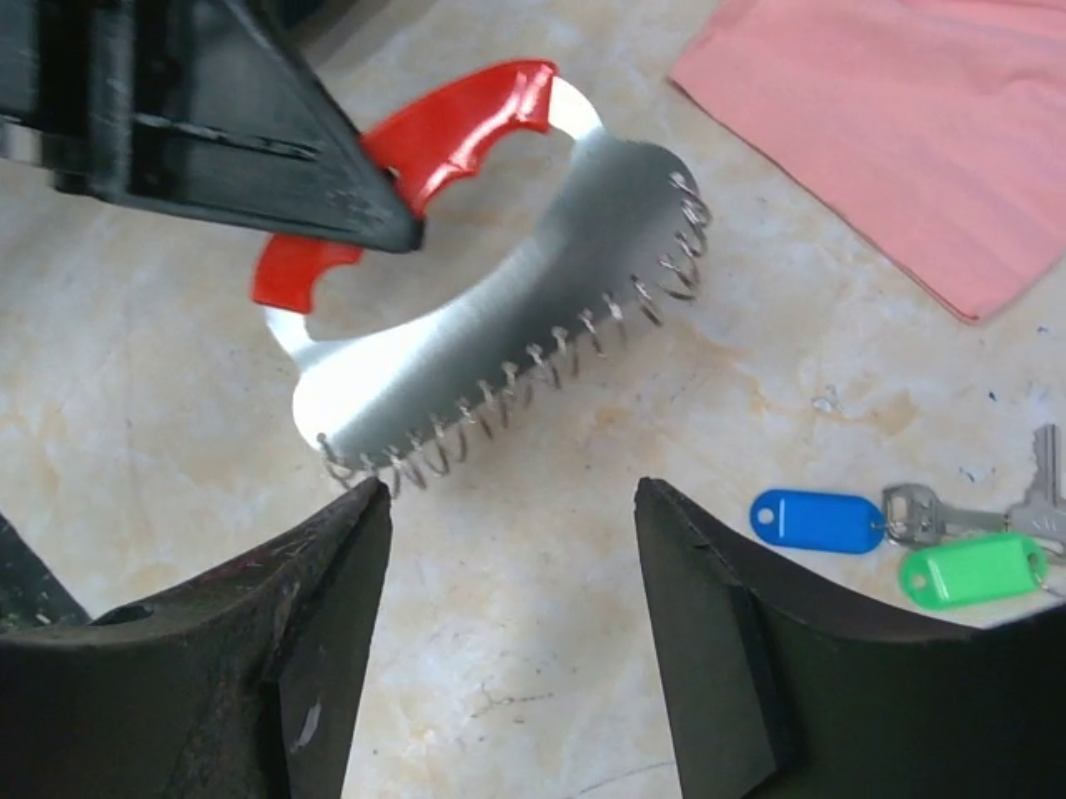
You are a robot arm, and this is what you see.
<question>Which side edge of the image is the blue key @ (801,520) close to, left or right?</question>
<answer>right</answer>
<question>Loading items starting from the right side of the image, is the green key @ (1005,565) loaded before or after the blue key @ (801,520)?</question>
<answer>before</answer>
